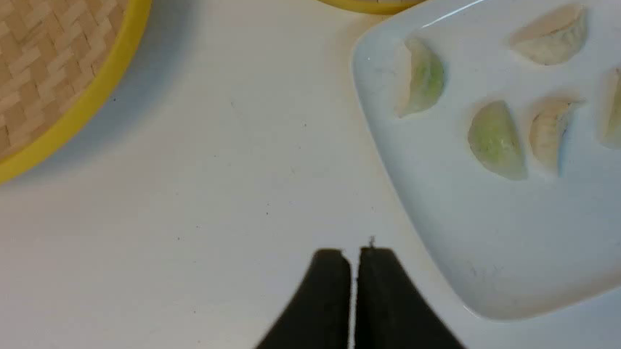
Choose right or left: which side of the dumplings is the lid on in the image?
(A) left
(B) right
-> (A)
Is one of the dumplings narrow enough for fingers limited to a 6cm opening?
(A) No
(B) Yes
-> (B)
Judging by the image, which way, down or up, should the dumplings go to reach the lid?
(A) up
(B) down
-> (A)
